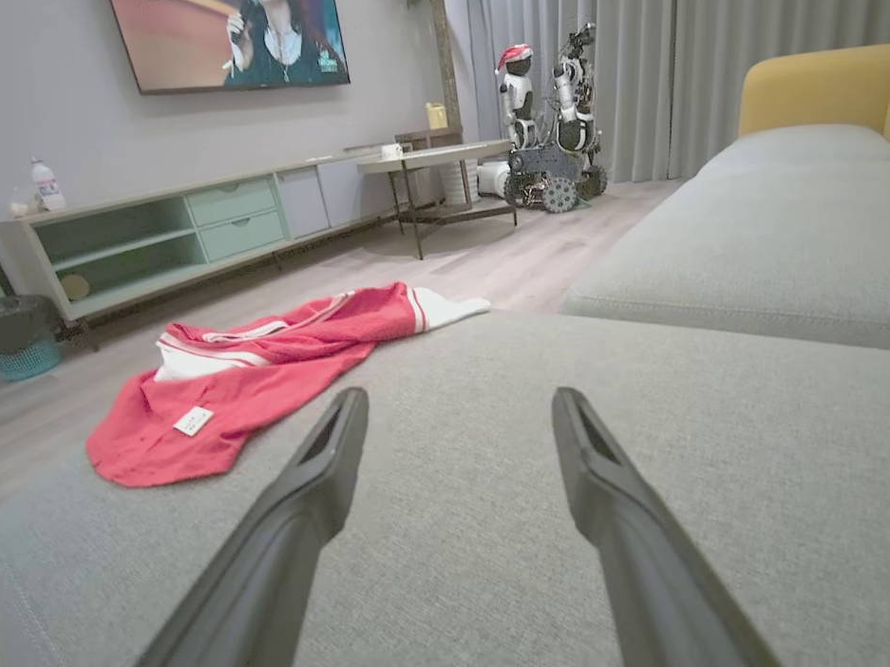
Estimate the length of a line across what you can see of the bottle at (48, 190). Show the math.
True span: about 19.0 cm
Edge pixels: (34, 158), (57, 209)
Apparent span = sqrt((57 - 34)^2 + (209 - 158)^2) = 56 px
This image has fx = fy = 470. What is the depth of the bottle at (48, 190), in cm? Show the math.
Depth = focal length * true span / apparent span = 470 * 19.0 / 56 = 159.5 cm
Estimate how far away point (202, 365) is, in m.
0.441
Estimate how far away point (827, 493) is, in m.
0.221
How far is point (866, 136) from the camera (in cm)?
164.5
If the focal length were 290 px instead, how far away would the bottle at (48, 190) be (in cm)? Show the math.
Depth = focal length * true span / apparent span = 290 * 19.0 / 56 = 98.4 cm
